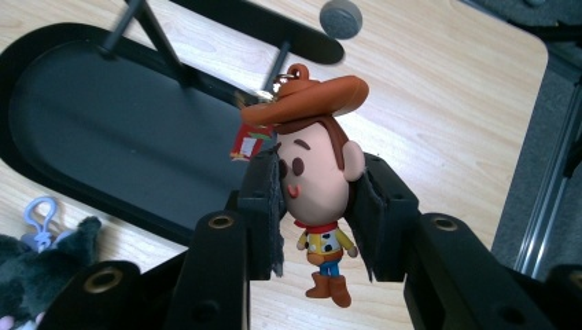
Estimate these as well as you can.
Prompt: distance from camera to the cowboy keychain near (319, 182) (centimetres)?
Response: about 9 cm

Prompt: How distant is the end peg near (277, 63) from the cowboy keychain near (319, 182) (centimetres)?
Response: about 26 cm

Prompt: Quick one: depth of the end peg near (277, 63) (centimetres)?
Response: about 32 cm

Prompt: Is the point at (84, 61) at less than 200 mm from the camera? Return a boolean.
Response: false

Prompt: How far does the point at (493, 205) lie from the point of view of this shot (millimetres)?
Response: about 331 mm

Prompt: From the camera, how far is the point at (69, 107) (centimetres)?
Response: about 30 cm

